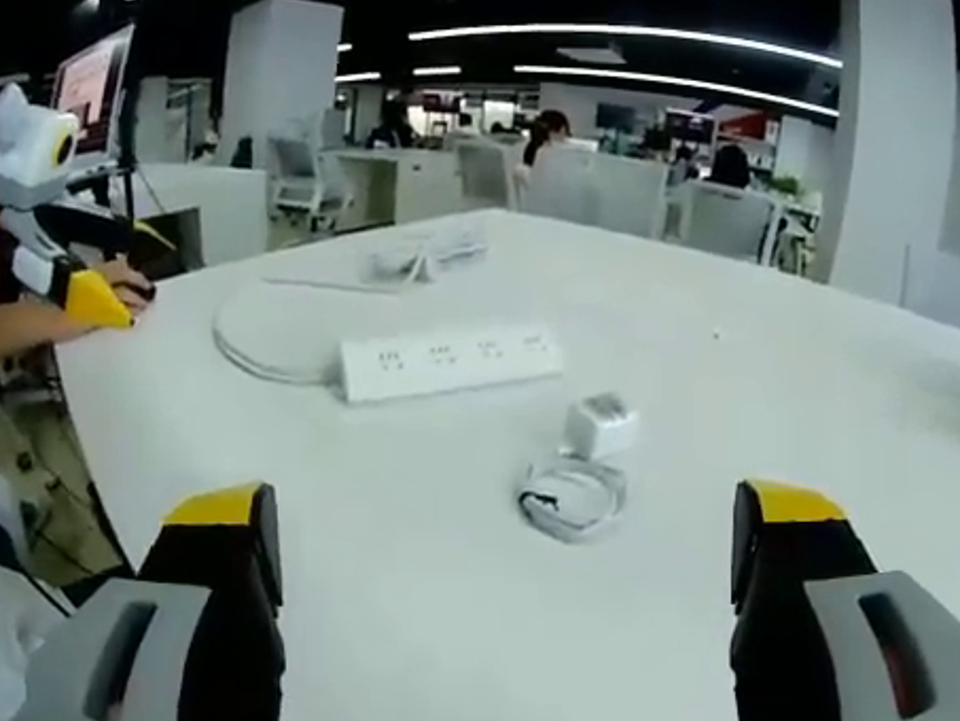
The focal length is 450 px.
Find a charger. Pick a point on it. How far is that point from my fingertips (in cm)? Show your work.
Where the fingertips would meet: at (542, 483), depth ≈ 12.8 cm
Charger: at (598, 423), depth ≈ 29.9 cm
Ahead = object depth - fingertip depth = 29.9 - 12.8 = 17.1 cm
Right of the fingertips ≈ 5.4 cm
Down from the fingertips ≈ 3.0 cm
Distance = √(ahead² + right² + down²) = √(17.1² + 5.4² + 3.0²) = 18.2 cm
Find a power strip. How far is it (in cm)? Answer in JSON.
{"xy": [452, 363], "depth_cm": 38.5}
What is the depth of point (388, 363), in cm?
36.7
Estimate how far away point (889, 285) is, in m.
1.94
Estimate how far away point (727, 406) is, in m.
0.39
